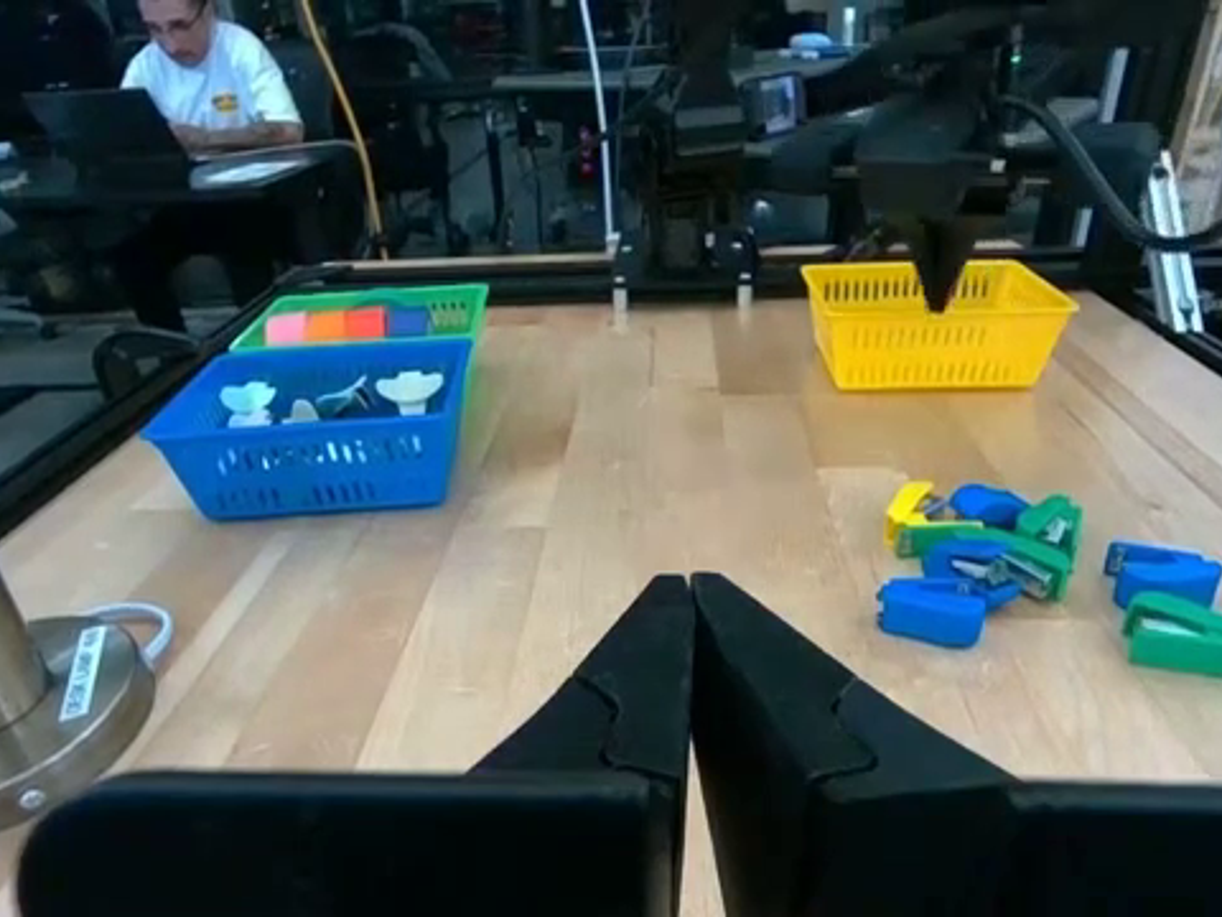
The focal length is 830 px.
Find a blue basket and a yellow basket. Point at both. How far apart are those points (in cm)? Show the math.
Blue basket: at (370, 462), depth: about 41.1 cm
Yellow basket: at (894, 345), depth: about 50.3 cm
Difference in the image plane: about 30.3 cm
Depth difference = 50.3 - 41.1 = 9.2 cm
Straight-line distance = sqrt(difference in the image plane^2 + depth difference^2) = sqrt(30.3^2 + 9.2^2) = 31.7 cm
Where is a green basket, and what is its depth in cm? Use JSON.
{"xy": [454, 304], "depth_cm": 58.7}
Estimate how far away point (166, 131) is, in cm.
205.1
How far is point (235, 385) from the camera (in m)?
0.480
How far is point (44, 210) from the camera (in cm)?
213.4
